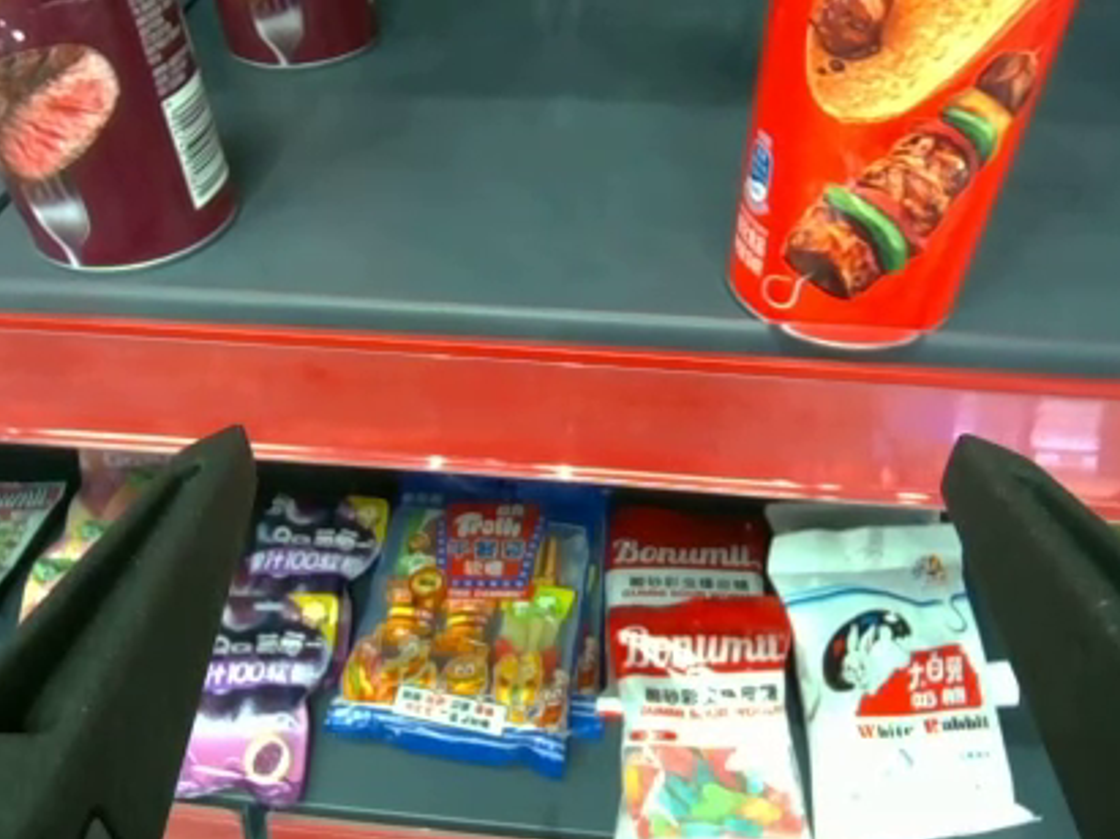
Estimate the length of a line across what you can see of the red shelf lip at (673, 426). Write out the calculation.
Actual size ≈ 3.7 cm
Endpoints: (669, 487), (678, 356)
Apparent size = sqrt((678 - 669)^2 + (487 - 356)^2) = 131 px
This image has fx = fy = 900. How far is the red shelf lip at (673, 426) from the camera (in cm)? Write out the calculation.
Depth = focal length * actual size / apparent size = 900 * 3.7 / 131 = 25.4 cm
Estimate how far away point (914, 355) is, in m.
0.24
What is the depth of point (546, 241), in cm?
28.2
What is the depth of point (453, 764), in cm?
58.4
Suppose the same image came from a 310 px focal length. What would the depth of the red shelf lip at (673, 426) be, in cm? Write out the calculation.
Depth = focal length * actual size / apparent size = 310 * 3.7 / 131 = 8.8 cm
